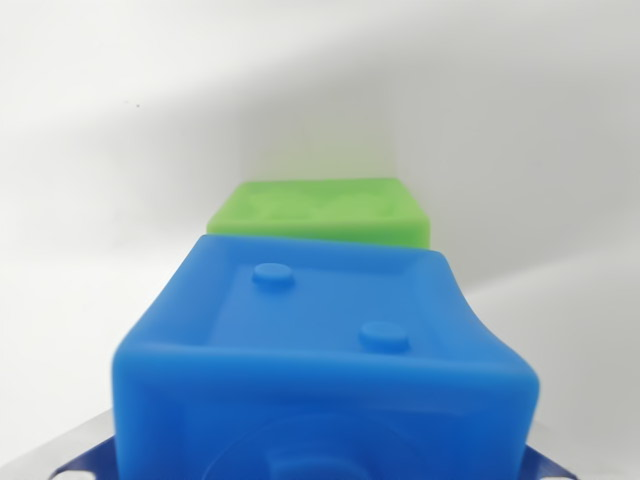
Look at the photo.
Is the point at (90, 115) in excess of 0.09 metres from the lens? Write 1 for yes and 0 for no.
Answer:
1
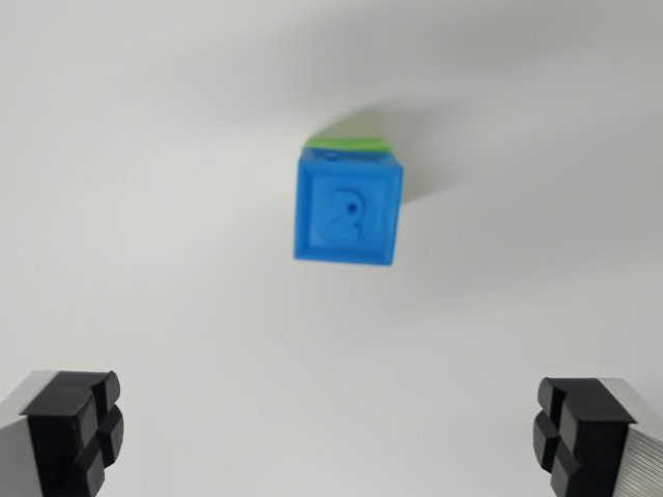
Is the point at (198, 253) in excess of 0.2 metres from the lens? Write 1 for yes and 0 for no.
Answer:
1
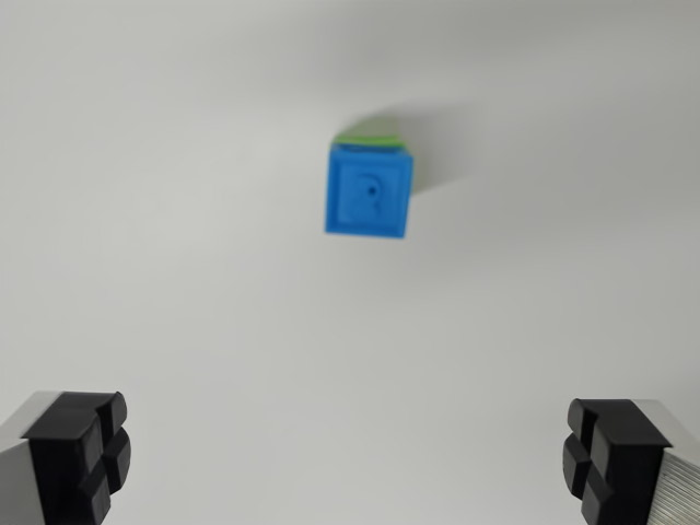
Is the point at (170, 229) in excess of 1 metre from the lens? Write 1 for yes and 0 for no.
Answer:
0
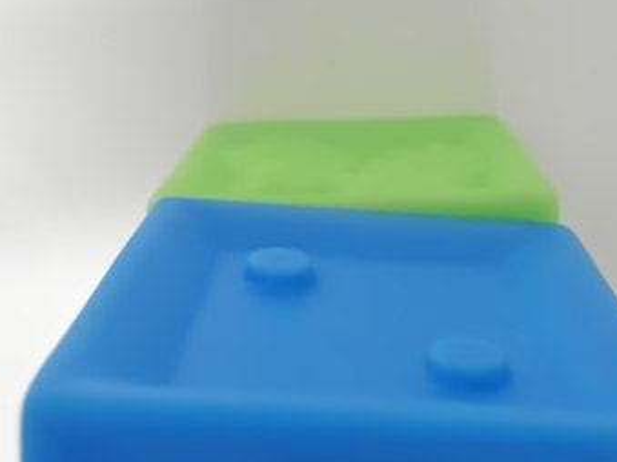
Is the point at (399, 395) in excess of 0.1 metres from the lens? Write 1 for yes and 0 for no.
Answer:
0
